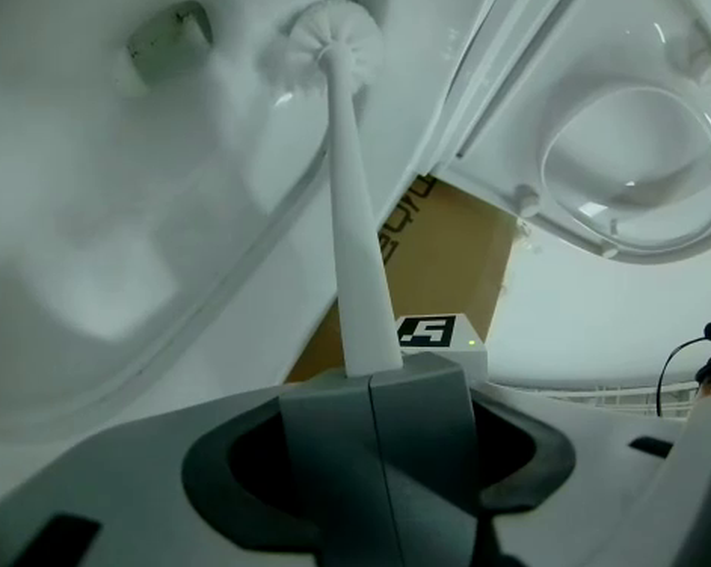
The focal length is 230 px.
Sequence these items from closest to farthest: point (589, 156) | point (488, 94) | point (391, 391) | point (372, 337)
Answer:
point (391, 391)
point (372, 337)
point (488, 94)
point (589, 156)

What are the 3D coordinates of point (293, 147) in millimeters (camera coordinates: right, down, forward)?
(-78, -163, 248)

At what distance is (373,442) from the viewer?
71mm

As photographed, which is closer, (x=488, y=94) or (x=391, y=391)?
(x=391, y=391)

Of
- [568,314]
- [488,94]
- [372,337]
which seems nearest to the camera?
[372,337]

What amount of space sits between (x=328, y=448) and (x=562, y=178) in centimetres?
47.0

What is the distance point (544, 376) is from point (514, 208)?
6.966 ft

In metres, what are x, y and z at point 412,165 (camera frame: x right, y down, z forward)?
(0.066, -0.142, 0.247)

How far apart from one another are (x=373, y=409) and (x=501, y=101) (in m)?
0.335

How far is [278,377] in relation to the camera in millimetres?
202

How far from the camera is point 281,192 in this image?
0.844 feet

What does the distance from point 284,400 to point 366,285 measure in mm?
57

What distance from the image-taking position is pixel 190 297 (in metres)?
0.212

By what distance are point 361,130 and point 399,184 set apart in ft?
0.256

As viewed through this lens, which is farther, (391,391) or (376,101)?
(376,101)

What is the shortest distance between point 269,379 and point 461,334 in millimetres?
171

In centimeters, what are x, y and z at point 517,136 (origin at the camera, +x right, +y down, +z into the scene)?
(20.9, -19.5, 22.2)

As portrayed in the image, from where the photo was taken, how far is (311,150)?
0.852 ft

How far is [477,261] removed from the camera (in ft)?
1.169

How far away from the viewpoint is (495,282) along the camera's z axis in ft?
1.160

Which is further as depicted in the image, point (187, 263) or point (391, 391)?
point (187, 263)

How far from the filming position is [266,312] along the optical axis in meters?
0.208

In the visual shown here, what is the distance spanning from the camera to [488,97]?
186 millimetres
